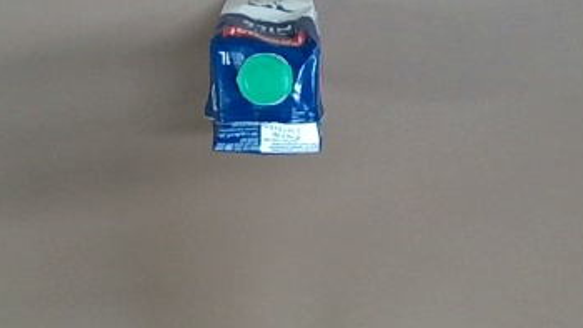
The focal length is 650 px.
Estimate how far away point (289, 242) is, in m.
0.651
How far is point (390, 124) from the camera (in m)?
0.614
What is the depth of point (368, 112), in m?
0.611
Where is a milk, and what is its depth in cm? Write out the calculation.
Pixel: (265, 72)
Edges: (210, 73), (318, 73)
Size in pixels = 318 - 210 = 108 px
Actual size ≈ 6.8 cm
Depth = focal length * actual size / size in pixels = 650 * 6.8 / 108 = 40.9 cm
